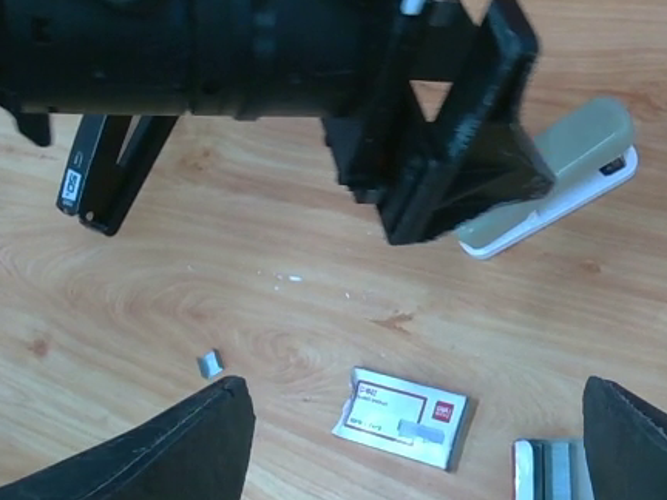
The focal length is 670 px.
The distance from the fingertips to the small labelled box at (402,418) is 0.204 metres.
